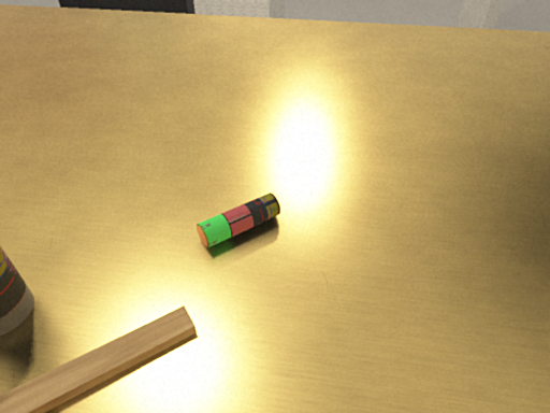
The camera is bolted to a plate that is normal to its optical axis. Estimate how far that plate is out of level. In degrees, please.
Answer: about 48 degrees
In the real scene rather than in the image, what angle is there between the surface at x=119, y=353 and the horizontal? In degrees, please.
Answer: about 0 degrees
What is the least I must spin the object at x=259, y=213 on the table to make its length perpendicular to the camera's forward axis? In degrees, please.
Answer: about 34 degrees
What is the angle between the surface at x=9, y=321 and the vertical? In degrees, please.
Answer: about 0 degrees
